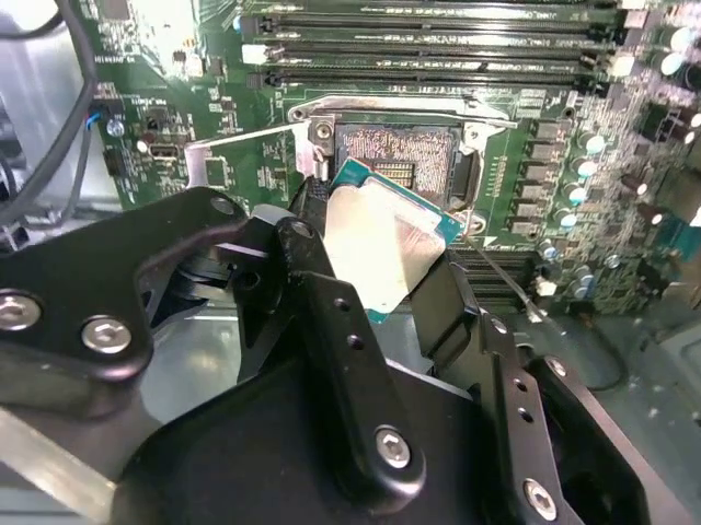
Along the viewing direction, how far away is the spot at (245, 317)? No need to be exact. about 10 centimeters
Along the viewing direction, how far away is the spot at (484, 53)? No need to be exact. about 18 centimeters
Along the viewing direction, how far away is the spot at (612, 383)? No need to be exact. about 22 centimeters
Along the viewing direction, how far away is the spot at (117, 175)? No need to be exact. about 22 centimeters
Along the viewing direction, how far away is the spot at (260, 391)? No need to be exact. about 7 centimeters
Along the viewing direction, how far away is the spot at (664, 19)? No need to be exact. about 18 centimeters
